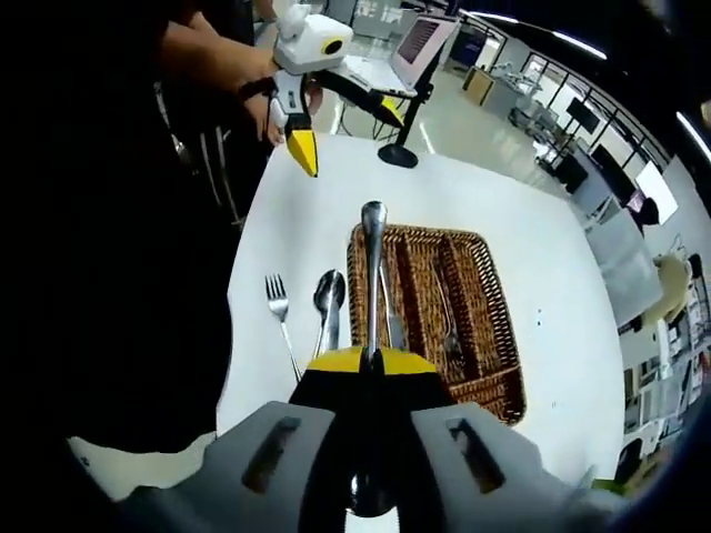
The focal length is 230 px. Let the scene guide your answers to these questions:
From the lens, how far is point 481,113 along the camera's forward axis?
139.65 inches

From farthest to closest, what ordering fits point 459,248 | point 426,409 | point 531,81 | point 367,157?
point 531,81
point 367,157
point 459,248
point 426,409

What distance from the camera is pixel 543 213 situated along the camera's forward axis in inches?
25.38

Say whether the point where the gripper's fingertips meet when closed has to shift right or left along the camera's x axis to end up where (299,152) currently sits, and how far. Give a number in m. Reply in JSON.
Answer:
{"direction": "left", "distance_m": 0.077}

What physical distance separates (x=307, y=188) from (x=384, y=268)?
218mm

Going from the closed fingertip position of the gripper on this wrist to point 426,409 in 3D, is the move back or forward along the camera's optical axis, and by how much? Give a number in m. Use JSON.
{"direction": "back", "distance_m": 0.069}

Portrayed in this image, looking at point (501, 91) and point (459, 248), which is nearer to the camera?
point (459, 248)

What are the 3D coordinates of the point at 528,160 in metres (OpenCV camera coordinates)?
(2.606, -1.424, 2.961)

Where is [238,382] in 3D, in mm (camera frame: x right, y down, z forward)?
(-169, 176, 237)

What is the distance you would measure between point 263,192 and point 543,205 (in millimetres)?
891

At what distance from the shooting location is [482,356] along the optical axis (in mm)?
327

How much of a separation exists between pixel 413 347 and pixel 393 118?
12.46 inches

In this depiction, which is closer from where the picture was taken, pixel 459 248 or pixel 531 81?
pixel 459 248

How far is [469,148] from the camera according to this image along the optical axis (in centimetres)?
251.8

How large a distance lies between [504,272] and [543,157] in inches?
175.16

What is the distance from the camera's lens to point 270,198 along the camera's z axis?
41.0 cm

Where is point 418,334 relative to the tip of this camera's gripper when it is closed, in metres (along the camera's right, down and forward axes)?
(0.059, 0.063, 0.173)

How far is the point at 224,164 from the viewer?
0.494 metres

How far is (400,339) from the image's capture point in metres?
0.318

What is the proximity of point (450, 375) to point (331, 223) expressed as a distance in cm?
31.9

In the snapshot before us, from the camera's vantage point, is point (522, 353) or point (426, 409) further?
point (522, 353)

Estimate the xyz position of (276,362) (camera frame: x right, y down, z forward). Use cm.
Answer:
(-12.0, 15.1, 26.7)

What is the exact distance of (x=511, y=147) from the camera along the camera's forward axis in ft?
9.980

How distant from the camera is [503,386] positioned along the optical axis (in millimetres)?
298

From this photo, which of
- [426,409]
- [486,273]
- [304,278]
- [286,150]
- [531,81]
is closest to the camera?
[426,409]

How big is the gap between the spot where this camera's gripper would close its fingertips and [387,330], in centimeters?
20.8

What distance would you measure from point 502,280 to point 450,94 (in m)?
4.652
